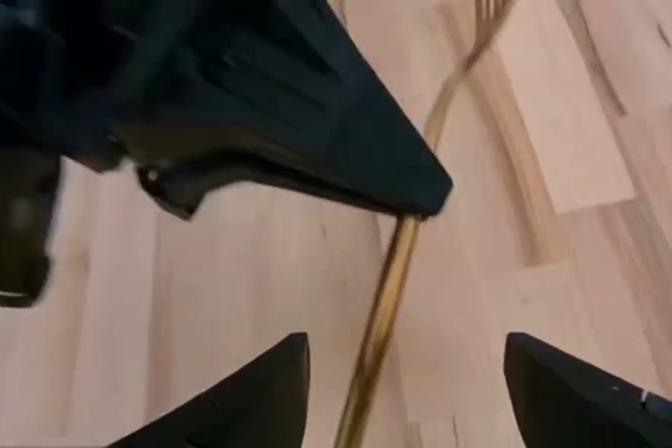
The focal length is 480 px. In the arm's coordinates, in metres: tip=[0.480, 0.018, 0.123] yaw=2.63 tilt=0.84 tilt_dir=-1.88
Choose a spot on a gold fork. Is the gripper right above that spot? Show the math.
Gold fork: pixel (391, 295)
Spot straight below the gripper: (454, 426)
Offset right in the image ≈ -0.008 m
Offset up in the image ≈ 0.018 m
Image right, in the arm's axes = (cos(yaw), sin(yaw)) = (cos(2.63), sin(2.63)) = (-0.872, 0.490)
Image up, in the arm's axes = (-sin(yaw), cos(yaw)) = (-0.490, -0.872)
Move = offset right * image right + offset up * image up = -0.008 * (-0.872, 0.490) + 0.018 * (-0.490, -0.872) = (-0.002, -0.020) m
Target = tip + move = (0.480, 0.018) + (-0.002, -0.020) = (0.478, -0.002) m
Length of the move = sqrt((-0.002)^2 + (-0.020)^2) = 0.02010 m
Lined up (within 0.02 m)? 0.02010 >= 0.02, so no
